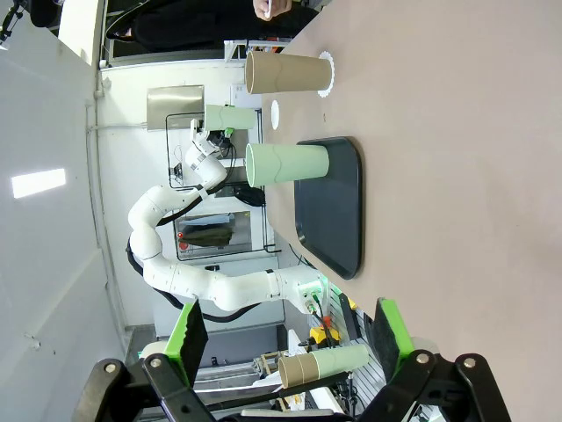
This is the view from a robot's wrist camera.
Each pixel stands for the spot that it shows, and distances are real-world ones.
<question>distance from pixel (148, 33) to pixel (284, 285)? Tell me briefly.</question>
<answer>Around 201.7 centimeters, point to point.</answer>
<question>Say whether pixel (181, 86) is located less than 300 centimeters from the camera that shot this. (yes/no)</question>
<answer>No.</answer>
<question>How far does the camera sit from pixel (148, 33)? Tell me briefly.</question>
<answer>Maybe 187.9 centimeters.</answer>
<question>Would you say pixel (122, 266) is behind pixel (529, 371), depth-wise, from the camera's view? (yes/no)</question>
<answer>Yes.</answer>
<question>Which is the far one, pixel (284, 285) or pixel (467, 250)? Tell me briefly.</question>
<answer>Pixel (284, 285), I'd say.</answer>
